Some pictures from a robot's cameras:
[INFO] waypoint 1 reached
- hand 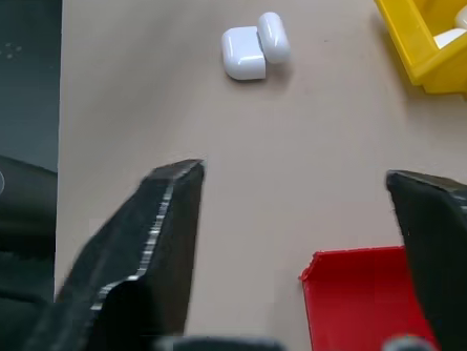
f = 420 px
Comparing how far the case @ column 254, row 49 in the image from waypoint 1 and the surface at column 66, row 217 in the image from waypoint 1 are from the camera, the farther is the case @ column 254, row 49 in the image from waypoint 1.
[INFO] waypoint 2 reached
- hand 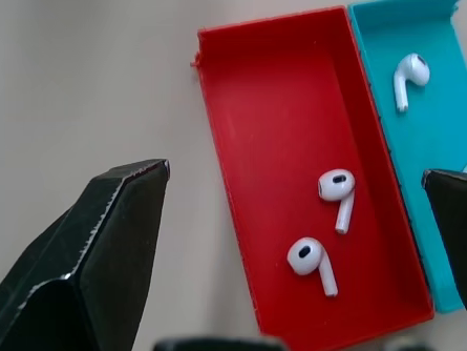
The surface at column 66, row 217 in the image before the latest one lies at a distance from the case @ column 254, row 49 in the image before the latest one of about 7 inches.
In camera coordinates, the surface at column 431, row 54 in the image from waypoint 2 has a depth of 9 inches.
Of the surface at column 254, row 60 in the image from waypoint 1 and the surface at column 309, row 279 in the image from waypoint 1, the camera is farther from the surface at column 254, row 60 in the image from waypoint 1.
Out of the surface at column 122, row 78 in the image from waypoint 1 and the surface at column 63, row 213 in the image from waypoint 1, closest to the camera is the surface at column 63, row 213 in the image from waypoint 1.
